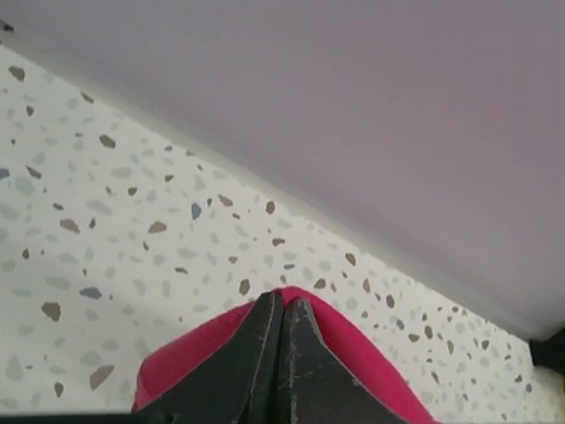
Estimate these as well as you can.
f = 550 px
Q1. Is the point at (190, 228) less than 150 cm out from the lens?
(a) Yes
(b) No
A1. a

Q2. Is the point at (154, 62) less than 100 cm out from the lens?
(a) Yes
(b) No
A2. a

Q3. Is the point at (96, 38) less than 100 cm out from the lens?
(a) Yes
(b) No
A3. a

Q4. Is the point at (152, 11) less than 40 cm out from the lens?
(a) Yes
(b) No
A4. b

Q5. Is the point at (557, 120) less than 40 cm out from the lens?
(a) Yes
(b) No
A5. b

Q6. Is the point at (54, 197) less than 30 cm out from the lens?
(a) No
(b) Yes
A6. a

